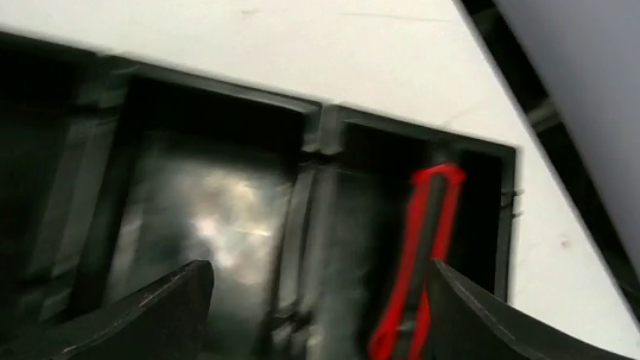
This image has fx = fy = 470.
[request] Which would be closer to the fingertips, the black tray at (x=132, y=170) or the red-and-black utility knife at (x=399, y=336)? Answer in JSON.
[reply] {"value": "red-and-black utility knife"}
